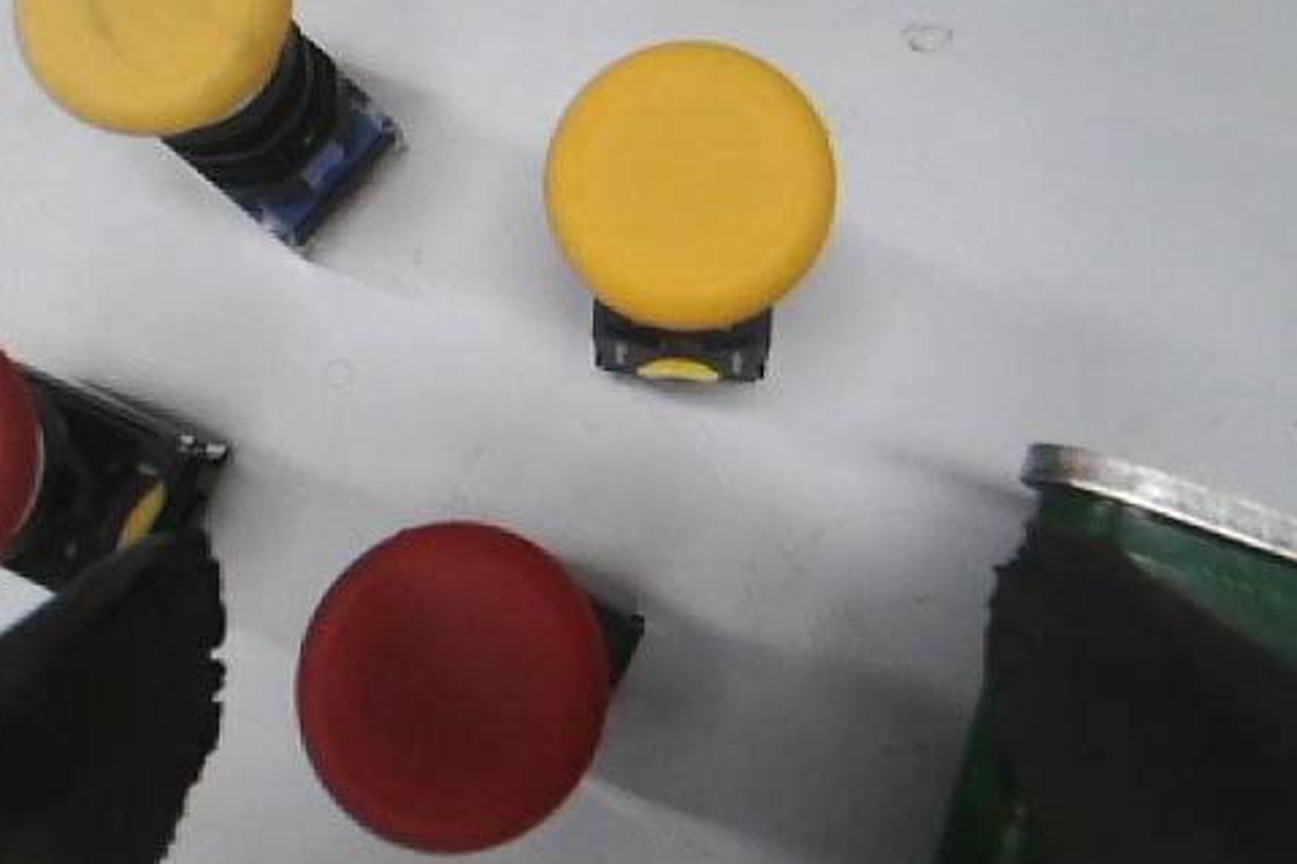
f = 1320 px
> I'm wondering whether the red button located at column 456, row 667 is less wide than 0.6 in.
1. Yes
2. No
2
